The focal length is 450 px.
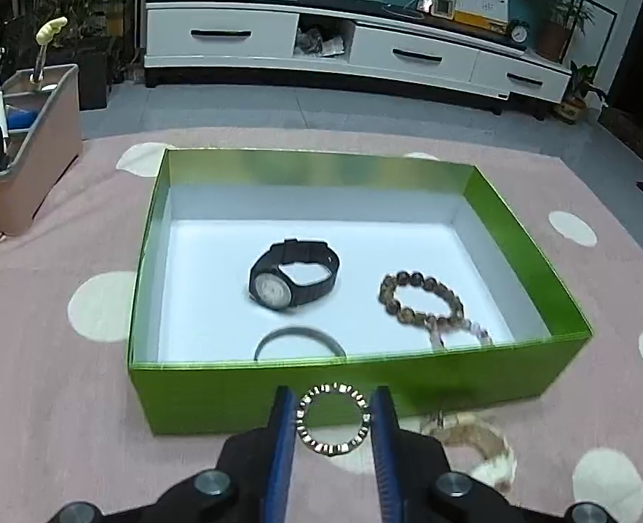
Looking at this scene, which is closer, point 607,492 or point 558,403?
point 607,492

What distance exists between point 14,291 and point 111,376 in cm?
12.2

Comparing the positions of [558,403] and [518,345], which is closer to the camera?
[518,345]

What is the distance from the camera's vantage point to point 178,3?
142.8 cm

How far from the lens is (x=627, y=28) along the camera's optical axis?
6.662 ft

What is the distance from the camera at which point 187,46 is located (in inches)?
61.95

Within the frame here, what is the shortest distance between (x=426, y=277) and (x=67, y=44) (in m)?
1.774

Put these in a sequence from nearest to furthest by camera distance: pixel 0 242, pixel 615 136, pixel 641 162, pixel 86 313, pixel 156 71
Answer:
1. pixel 86 313
2. pixel 0 242
3. pixel 156 71
4. pixel 641 162
5. pixel 615 136

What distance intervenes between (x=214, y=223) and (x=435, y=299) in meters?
0.198

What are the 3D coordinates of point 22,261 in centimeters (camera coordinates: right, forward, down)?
(-25.1, 31.5, -0.4)

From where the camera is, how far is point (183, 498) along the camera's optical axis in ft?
0.217

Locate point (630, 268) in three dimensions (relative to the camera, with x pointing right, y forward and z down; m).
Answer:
(0.377, 0.453, 0.004)

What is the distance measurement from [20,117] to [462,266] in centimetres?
45.8

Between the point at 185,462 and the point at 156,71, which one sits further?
the point at 156,71

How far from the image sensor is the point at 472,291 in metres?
0.369

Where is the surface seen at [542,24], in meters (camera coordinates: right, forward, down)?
(1.177, 1.955, -1.296)

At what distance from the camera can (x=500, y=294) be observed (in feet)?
1.165

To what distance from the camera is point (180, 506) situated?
0.064m

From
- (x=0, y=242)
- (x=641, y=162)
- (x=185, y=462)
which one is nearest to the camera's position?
(x=185, y=462)

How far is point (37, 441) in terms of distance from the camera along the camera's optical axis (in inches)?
8.40

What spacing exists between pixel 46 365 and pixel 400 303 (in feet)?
0.853

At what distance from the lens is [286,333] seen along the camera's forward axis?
30.6cm

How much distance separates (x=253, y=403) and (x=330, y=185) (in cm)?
21.7
